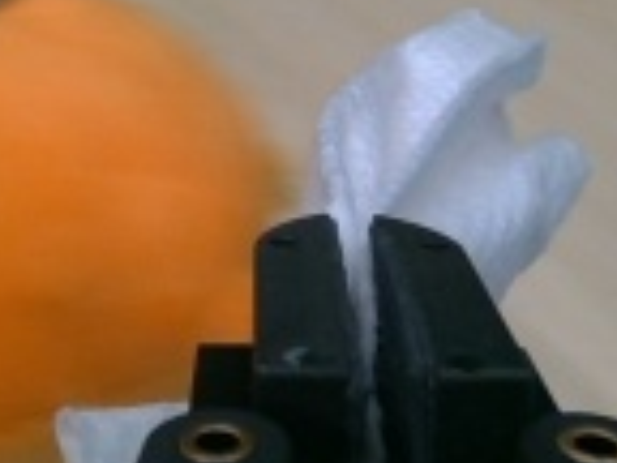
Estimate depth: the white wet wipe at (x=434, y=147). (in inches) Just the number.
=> 4.5
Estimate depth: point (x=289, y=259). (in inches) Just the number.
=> 3.7
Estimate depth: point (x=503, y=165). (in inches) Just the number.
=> 5.1
